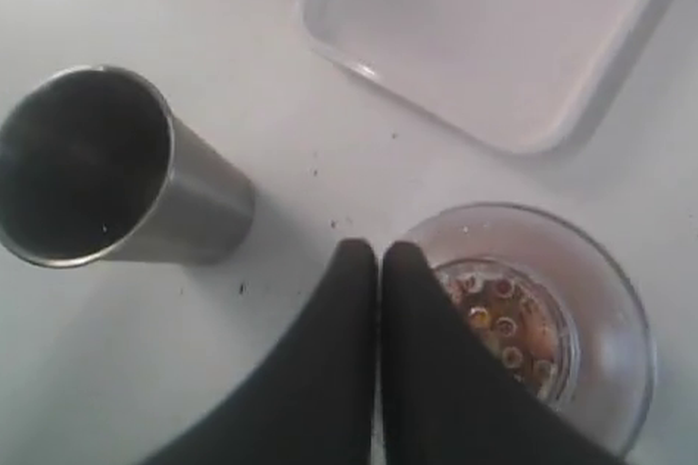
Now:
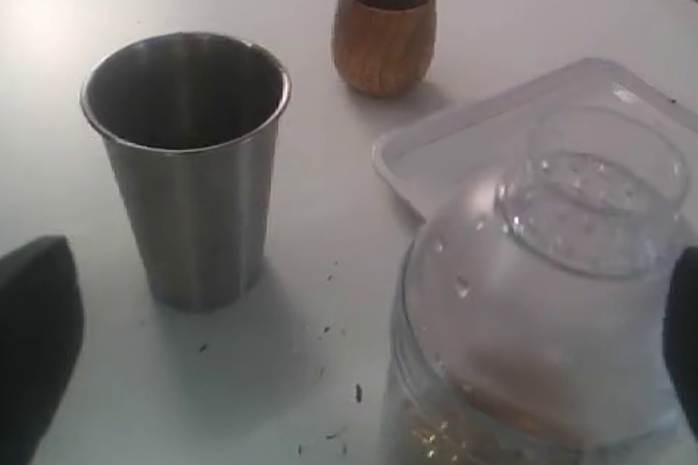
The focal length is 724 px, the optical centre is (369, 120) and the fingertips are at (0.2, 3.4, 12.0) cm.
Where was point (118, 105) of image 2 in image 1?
[43, 215]
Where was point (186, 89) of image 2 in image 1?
[77, 145]
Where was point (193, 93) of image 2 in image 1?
[87, 141]
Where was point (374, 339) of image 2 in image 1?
[381, 210]
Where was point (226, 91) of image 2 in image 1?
[115, 117]
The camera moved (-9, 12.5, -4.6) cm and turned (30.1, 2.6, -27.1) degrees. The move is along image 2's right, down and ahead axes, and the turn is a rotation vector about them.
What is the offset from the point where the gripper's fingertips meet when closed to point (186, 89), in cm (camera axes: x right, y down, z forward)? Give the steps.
Same point in image 1: (77, 145)
Lens distortion: small
Without the rotation = (77, 145) rotated by (-30.1, -2.6, 27.1) degrees = (-71, 382)
Disparity in y = 382 − 89 = 293 px
Pixels from centre = 382 − 120 = 262 px
Depth = (focal length × move down − pixels from centre × move ahead) ÷ disparity = (724 × 12.5 − 262 × (-4.6)) ÷ 293 = (9050 − (-1205.2)) ÷ 293 = 10255.2 ÷ 293 = 35.0 cm
Right of the camera = (x − centre x) × depth ÷ focal length = (186 − 369) × 35.0 ÷ 724 = -8.8 cm
Down from the camera = (y − centre y) × depth ÷ focal length = (89 − 120) × 35.0 ÷ 724 = -1.5 cm
Offset = (right, down, depth) − fingertips = (-8.8, -1.5, 35.0) − (0.2, 3.4, 12.0) = (-9.0, -4.9, 23.0) cm
Would the fingertips close on that exact spot? no
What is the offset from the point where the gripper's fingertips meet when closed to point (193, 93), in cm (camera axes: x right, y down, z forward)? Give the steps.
Same point in image 1: (87, 141)
Lens distortion: small
Without the rotation = (87, 141) rotated by (-30.1, -2.6, 27.1) degrees = (-58, 383)
Disparity in y = 383 − 93 = 290 px
Pixels from centre = 383 − 120 = 263 px
Depth = (focal length × move down − pixels from centre × move ahead) ÷ disparity = (724 × 12.5 − 263 × (-4.6)) ÷ 290 = (9050 − (-1209.8)) ÷ 290 = 10259.8 ÷ 290 = 35.4 cm
Right of the camera = (x − centre x) × depth ÷ focal length = (193 − 369) × 35.4 ÷ 724 = -8.6 cm
Down from the camera = (y − centre y) × depth ÷ focal length = (93 − 120) × 35.4 ÷ 724 = -1.3 cm
Offset = (right, down, depth) − fingertips = (-8.6, -1.3, 35.4) − (0.2, 3.4, 12.0) = (-8.8, -4.7, 23.4) cm
Would the fingertips close on that exact spot? no
